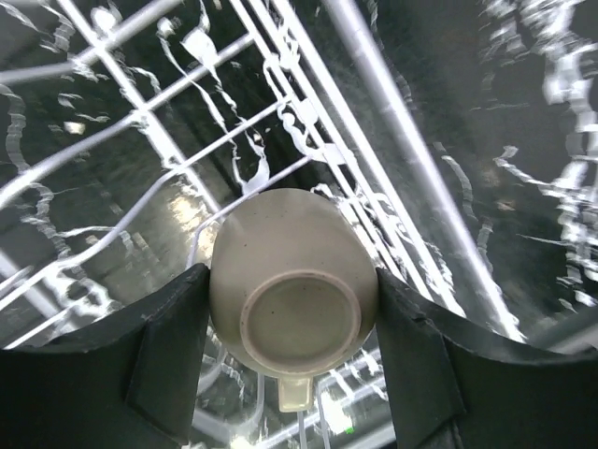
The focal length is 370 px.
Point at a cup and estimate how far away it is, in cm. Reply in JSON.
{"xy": [293, 280], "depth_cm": 11.0}
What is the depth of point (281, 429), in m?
0.256
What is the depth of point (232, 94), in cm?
19.2
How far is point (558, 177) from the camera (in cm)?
21.4
